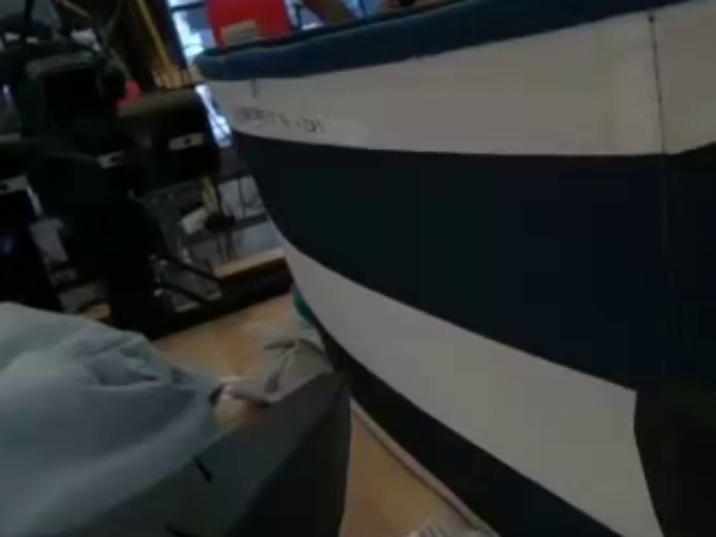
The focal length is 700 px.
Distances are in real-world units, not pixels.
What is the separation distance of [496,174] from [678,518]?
0.356 ft

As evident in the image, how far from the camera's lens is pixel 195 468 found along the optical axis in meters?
0.074

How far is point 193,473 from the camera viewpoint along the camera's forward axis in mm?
73

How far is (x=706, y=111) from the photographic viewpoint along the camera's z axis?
0.137 meters

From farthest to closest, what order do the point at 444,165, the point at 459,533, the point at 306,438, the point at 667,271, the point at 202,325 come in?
the point at 202,325 > the point at 459,533 > the point at 444,165 > the point at 667,271 > the point at 306,438

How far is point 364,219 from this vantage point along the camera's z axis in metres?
0.260

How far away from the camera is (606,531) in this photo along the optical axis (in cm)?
22.2

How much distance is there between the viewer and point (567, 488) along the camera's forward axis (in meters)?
0.232

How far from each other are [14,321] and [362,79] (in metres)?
0.427

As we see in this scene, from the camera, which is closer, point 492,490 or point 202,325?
point 492,490

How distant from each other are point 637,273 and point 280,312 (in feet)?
2.035

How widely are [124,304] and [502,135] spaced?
0.631 m

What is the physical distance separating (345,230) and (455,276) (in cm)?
7.0

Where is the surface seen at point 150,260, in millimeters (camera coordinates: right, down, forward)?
(-208, -7, 734)

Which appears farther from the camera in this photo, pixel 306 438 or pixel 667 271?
pixel 667 271

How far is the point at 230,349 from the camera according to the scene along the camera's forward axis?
2.293 feet

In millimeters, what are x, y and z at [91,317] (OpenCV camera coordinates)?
(-292, 54, 803)

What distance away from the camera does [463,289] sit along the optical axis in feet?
0.733

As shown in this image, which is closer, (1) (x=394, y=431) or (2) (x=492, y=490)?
(2) (x=492, y=490)

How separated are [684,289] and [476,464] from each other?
158mm

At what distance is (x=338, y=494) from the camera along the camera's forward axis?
0.096 metres

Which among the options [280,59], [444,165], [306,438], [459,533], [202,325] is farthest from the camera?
[202,325]

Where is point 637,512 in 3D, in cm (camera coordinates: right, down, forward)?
(8.4, 7.4, 20.3)
